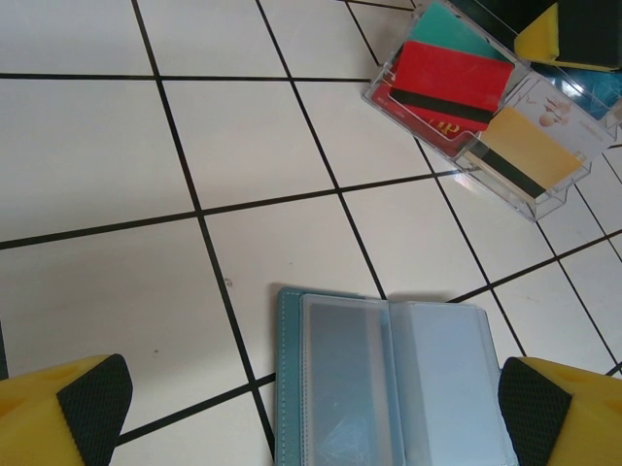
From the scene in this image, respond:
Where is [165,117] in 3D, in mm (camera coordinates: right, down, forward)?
(-90, -73, 239)

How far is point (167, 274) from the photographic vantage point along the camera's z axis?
0.663ft

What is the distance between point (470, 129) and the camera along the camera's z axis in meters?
0.322

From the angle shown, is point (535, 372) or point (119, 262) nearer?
point (535, 372)

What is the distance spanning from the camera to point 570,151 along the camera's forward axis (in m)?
0.322

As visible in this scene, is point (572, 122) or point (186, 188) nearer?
point (186, 188)

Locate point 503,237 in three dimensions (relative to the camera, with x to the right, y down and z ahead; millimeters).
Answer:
(166, 2, 327)

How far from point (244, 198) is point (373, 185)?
102mm

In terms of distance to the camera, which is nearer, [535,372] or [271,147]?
[535,372]

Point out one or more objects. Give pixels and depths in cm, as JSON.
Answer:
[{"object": "table", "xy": [117, 145], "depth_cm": 21.9}, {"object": "card holder", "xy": [389, 379], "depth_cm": 22.1}, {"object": "tray", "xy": [544, 199], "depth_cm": 33.9}]

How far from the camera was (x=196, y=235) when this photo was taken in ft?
0.712

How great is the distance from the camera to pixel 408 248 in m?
0.278

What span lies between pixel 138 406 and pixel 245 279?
81 mm

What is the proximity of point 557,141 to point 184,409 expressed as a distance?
0.342 meters

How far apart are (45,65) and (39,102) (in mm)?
27

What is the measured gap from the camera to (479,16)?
303mm

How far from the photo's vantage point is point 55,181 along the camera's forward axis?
0.198 meters

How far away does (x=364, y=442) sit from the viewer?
200 mm
